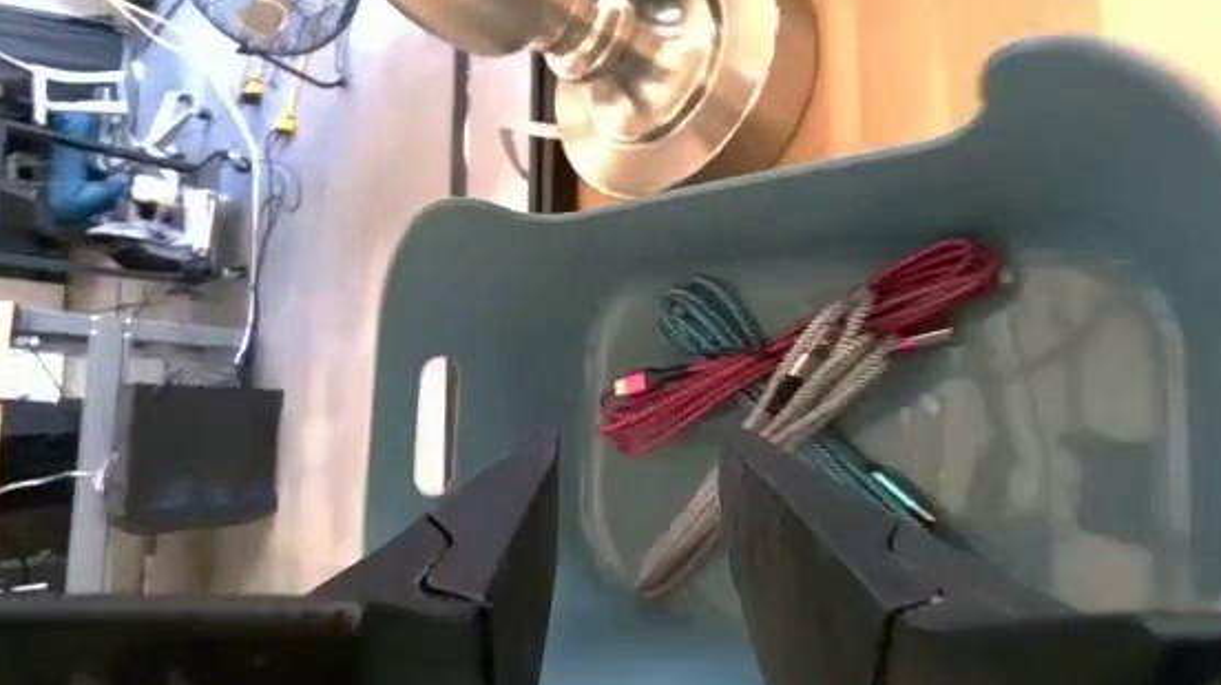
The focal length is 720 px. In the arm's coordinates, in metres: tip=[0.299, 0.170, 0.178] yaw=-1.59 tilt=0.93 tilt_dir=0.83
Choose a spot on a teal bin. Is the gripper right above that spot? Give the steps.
Teal bin: pixel (1073, 425)
Spot straight below the gripper: (1003, 471)
Offset right in the picture ≈ 0.022 m
Offset up in the picture ≈ 0.014 m
Picture right, in the arm's axes = (cos(yaw), sin(yaw)) = (cos(-1.59), sin(-1.59)) = (-0.019, -1.000)
Picture up, in the arm's axes = (-sin(yaw), cos(yaw)) = (1.000, -0.019)
Move = offset right × picture right + offset up × picture up = 0.022 × (-0.019, -1.000) + 0.014 × (1.000, -0.019) = (0.014, -0.022) m
Target = tip + move = (0.299, 0.170) + (0.014, -0.022) = (0.313, 0.148) m
Distance to move = √(0.014² + (-0.022)²) = 0.026 m
Lined up (within 0.02 m)? 0.026 ≥ 0.02, so no
